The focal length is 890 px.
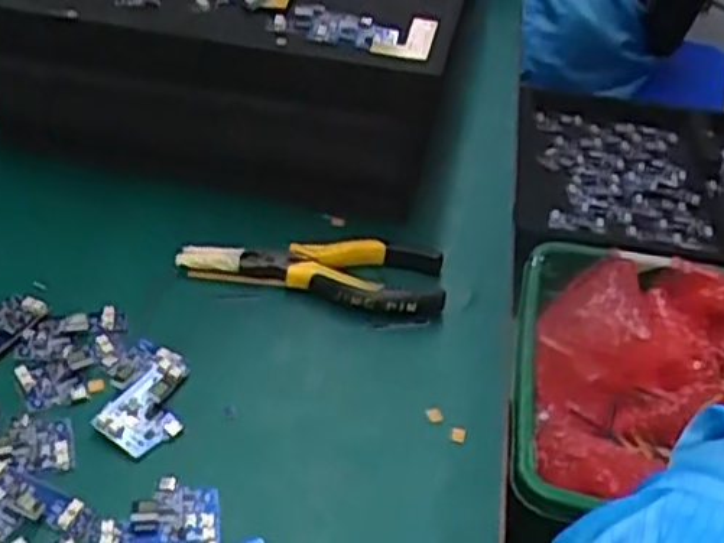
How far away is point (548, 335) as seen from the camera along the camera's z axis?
78.5cm

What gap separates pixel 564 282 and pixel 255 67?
423 mm

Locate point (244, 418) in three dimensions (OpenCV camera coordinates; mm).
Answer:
(-62, 78, 469)

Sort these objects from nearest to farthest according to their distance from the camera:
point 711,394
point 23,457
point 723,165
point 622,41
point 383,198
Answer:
point 23,457 < point 383,198 < point 711,394 < point 723,165 < point 622,41

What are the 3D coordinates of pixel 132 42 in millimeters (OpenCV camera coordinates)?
(-145, -144, 556)

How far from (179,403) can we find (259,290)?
0.334 ft

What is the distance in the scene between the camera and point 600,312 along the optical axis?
0.774m

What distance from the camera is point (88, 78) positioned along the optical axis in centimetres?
58.2

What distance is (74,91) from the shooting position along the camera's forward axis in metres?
0.590

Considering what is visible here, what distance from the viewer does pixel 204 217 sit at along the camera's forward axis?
1.977 feet

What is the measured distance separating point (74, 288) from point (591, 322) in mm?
445

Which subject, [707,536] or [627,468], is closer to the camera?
[707,536]

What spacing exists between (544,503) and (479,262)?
0.656 ft

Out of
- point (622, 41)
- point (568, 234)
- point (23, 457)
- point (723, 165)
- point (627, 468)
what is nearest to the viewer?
point (23, 457)

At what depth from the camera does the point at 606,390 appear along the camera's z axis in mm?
765

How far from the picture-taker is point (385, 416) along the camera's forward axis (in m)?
0.476

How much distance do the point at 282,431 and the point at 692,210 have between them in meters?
0.646

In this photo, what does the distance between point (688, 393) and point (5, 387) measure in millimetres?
547

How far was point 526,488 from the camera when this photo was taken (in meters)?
0.651

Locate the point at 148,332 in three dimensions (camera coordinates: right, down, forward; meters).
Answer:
(-0.122, 0.035, 0.504)

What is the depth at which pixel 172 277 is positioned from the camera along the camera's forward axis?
0.548 meters

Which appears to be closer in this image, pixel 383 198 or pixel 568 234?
pixel 383 198

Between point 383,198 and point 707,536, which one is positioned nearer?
point 707,536
